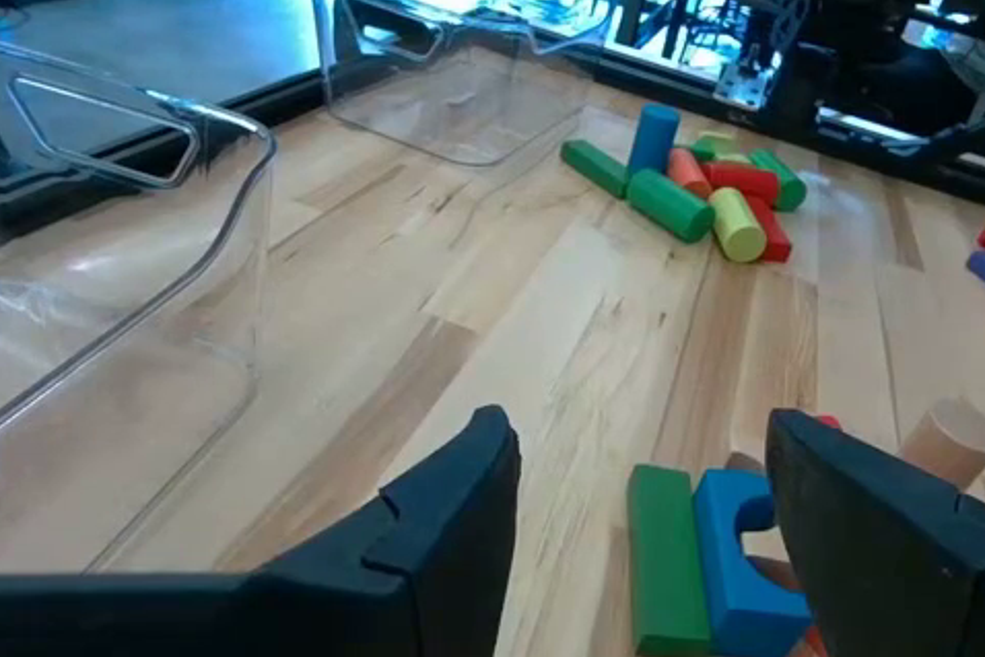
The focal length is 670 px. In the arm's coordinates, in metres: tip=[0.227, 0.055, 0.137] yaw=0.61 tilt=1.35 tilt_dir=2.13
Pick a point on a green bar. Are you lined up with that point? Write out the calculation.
Green bar: pixel (672, 637)
Going straight down, the gripper lands: below the picture
Gap right in the picture ≈ 0.046 m
Gap up in the picture ≈ 0.048 m
Picture right, in the arm's axes = (cos(yaw), sin(yaw)) = (cos(0.61), sin(0.61)) = (0.820, 0.573)
Picture up, in the arm's axes = (-sin(yaw), cos(yaw)) = (-0.573, 0.820)
Move = gap right × picture right + gap up × picture up = 0.046 × (0.820, 0.573) + 0.048 × (-0.573, 0.820) = (0.010, 0.066) m
Target = tip + move = (0.227, 0.055) + (0.010, 0.066) = (0.237, 0.121) m
Length of the move = √(0.010² + 0.066²) = 0.067 m
Lined up (within 0.02 m)? 0.067 ≥ 0.02, so no
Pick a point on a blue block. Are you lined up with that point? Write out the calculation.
Blue block: pixel (761, 618)
Going straight down, the gripper lands: below the picture
Gap right in the picture ≈ 0.073 m
Gap up in the picture ≈ 0.050 m
Picture right, in the arm's axes = (cos(yaw), sin(yaw)) = (cos(0.61), sin(0.61)) = (0.820, 0.573)
Picture up, in the arm's axes = (-sin(yaw), cos(yaw)) = (-0.573, 0.820)
Move = gap right × picture right + gap up × picture up = 0.073 × (0.820, 0.573) + 0.050 × (-0.573, 0.820) = (0.031, 0.083) m
Target = tip + move = (0.227, 0.055) + (0.031, 0.083) = (0.258, 0.138) m
Length of the move = √(0.031² + 0.083²) = 0.089 m
Lined up (within 0.02 m)? 0.089 ≥ 0.02, so no
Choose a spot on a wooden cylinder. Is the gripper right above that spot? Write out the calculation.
Wooden cylinder: pixel (953, 443)
Going straight down, the gripper lands: below the picture
Gap right in the picture ≈ 0.155 m
Gap up in the picture ≈ 0.114 m
Picture right, in the arm's axes = (cos(yaw), sin(yaw)) = (cos(0.61), sin(0.61)) = (0.820, 0.573)
Picture up, in the arm's axes = (-sin(yaw), cos(yaw)) = (-0.573, 0.820)
Move = gap right × picture right + gap up × picture up = 0.155 × (0.820, 0.573) + 0.114 × (-0.573, 0.820) = (0.062, 0.182) m
Target = tip + move = (0.227, 0.055) + (0.062, 0.182) = (0.289, 0.237) m
Length of the move = √(0.062² + 0.182²) = 0.192 m
Lined up (within 0.02 m)? 0.192 ≥ 0.02, so no
